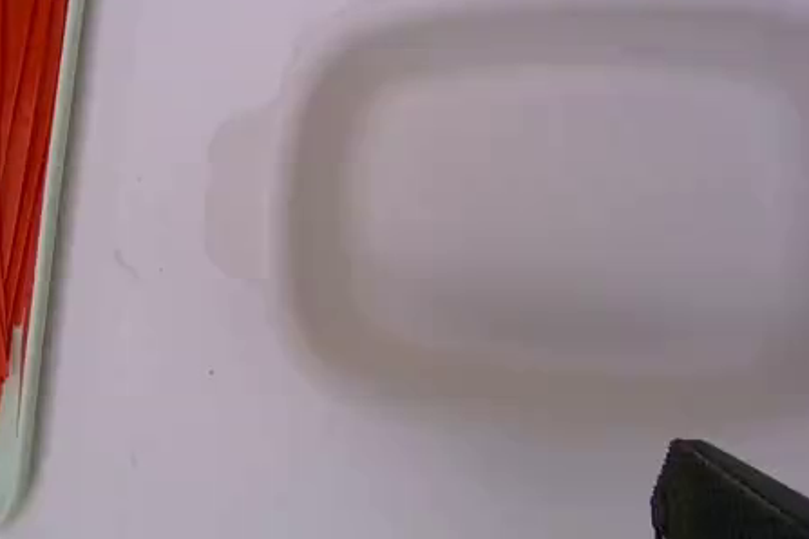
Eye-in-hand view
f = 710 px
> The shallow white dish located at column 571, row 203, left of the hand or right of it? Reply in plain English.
Confirmed: right.
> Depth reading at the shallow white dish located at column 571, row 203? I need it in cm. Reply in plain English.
It's roughly 25.4 centimetres from the lens.
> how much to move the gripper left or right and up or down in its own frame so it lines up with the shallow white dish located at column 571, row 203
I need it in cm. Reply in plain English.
It's 8.9 centimetres to the right and 3.0 centimetres down in the gripper's frame.
